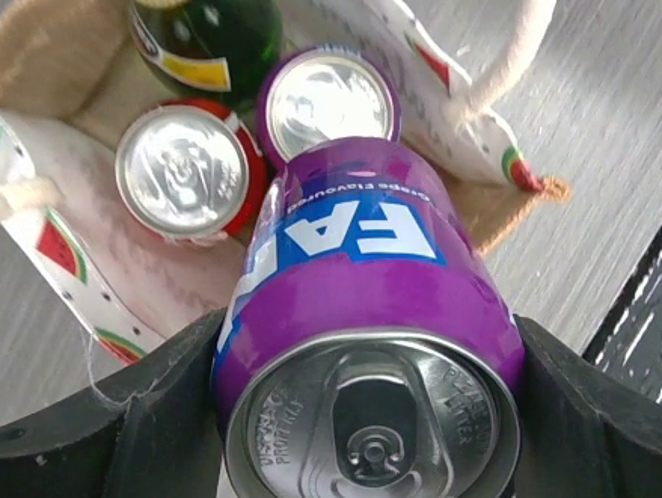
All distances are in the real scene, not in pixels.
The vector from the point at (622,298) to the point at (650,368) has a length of 6 centimeters.
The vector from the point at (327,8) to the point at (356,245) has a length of 20 centimeters.
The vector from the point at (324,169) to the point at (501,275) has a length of 26 centimeters.
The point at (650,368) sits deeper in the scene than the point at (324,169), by 24 centimeters.
